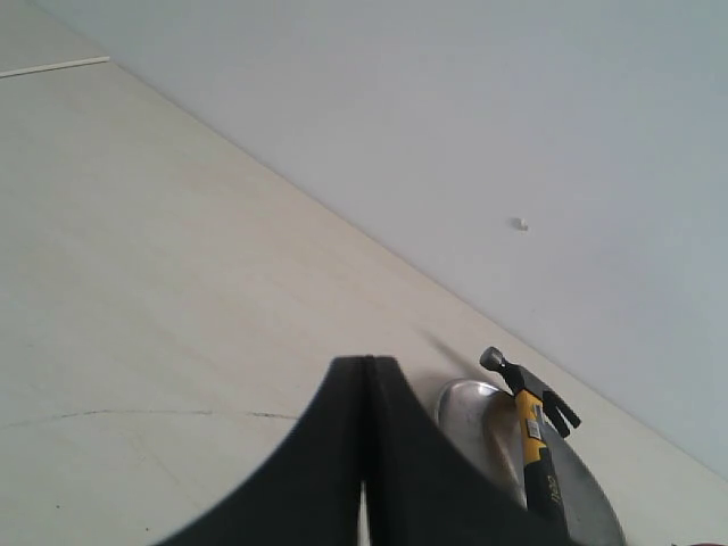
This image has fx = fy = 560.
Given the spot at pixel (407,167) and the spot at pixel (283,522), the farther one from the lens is the spot at pixel (407,167).
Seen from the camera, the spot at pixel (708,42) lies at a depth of 519 mm.
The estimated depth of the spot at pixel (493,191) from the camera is 628 mm.
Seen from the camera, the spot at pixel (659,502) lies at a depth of 589 mm.
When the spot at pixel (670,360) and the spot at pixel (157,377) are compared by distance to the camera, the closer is the spot at pixel (157,377).
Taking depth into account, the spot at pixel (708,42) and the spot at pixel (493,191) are 239 mm apart.
